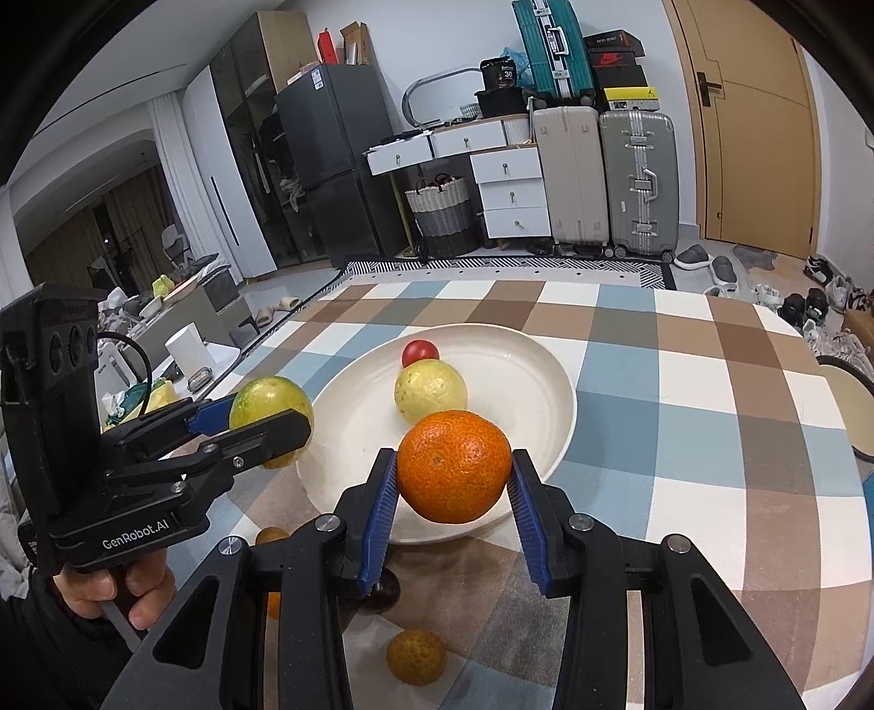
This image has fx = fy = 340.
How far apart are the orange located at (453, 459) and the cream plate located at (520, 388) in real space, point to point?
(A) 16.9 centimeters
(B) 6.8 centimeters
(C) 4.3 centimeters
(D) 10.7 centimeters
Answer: A
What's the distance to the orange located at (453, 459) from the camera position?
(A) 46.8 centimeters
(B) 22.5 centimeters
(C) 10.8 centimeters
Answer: C
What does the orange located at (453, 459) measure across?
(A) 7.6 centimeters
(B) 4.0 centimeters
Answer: B
